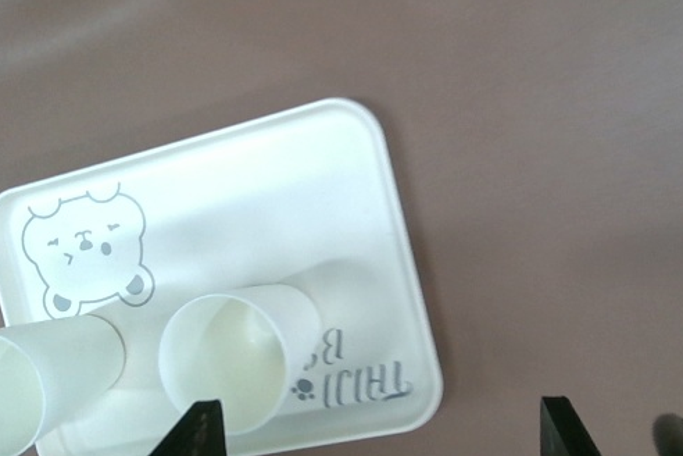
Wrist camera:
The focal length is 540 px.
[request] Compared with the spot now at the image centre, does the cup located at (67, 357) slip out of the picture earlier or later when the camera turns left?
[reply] later
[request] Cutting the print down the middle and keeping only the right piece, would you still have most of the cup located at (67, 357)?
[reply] no
